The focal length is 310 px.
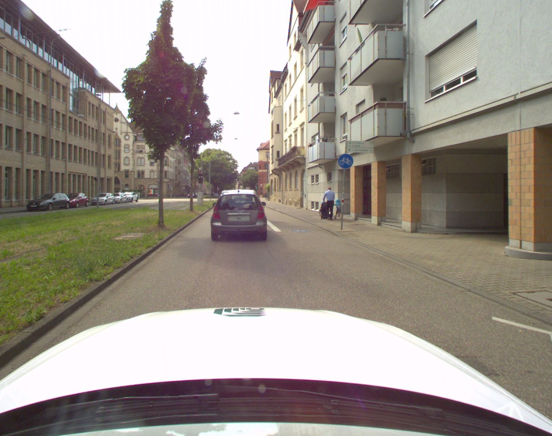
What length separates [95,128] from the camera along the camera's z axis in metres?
40.4

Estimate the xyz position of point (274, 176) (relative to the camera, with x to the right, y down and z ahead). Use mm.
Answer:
(-454, -6341, 47819)

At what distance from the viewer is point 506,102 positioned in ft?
25.3

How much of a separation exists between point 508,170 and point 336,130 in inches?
489

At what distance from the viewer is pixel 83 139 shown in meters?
36.8

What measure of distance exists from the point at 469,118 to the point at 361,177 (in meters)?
7.97

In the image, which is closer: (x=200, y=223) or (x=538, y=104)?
(x=538, y=104)

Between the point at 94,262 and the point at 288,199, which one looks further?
the point at 288,199

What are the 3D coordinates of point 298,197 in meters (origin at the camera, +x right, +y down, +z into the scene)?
(1.99, -2.06, 30.93)

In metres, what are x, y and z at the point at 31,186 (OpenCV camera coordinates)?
(-23.80, -2.96, 27.04)

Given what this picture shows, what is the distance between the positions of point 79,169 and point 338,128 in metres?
33.2

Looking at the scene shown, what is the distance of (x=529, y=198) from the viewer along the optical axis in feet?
24.5

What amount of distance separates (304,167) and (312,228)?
1553cm

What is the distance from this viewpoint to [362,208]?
64.9 ft

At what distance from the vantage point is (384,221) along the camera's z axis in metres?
14.4

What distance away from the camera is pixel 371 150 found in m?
14.8

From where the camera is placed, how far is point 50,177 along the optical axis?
100.0 ft

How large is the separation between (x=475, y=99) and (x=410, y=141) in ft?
9.96

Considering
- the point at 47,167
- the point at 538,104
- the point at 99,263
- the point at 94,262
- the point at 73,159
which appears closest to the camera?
the point at 94,262

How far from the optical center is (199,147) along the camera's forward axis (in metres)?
21.4

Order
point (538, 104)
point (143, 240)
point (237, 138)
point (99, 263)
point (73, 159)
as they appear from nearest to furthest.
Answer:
point (99, 263) → point (538, 104) → point (143, 240) → point (73, 159) → point (237, 138)

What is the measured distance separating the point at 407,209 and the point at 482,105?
14.5 feet

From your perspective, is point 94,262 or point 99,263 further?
point 99,263
